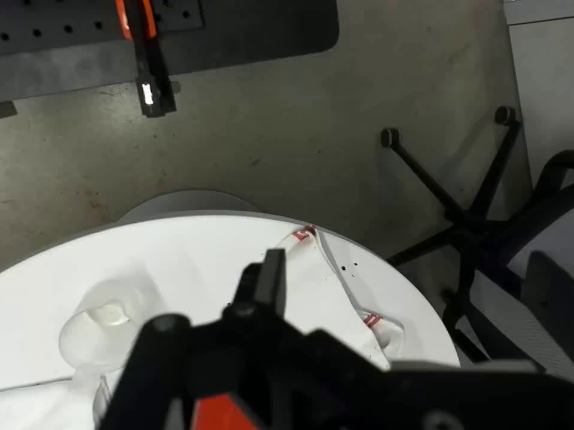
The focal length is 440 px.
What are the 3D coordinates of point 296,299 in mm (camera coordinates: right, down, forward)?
(14, 114, 590)

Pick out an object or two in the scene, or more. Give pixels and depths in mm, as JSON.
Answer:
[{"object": "office chair", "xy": [476, 239], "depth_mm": 947}]

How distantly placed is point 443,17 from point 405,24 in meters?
0.125

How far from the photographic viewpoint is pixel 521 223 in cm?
87.7

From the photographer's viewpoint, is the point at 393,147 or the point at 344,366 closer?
the point at 344,366

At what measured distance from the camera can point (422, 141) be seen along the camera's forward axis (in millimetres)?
1382

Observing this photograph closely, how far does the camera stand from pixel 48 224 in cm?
124.7

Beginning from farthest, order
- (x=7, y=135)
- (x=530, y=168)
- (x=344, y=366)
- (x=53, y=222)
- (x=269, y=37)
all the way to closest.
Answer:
(x=530, y=168) → (x=53, y=222) → (x=7, y=135) → (x=269, y=37) → (x=344, y=366)

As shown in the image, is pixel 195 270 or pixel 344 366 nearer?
pixel 344 366

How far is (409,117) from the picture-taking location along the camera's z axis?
134.8 centimetres

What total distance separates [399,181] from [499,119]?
38.9cm

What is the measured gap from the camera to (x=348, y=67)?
126.4 centimetres

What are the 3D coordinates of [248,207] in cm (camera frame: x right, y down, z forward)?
(-11.1, -2.2, 129.5)

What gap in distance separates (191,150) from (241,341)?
1198 millimetres

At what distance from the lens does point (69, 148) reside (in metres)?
1.200

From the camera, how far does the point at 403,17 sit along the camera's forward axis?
1.251 meters

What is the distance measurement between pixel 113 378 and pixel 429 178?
99.5 cm

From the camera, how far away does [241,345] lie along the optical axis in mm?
105
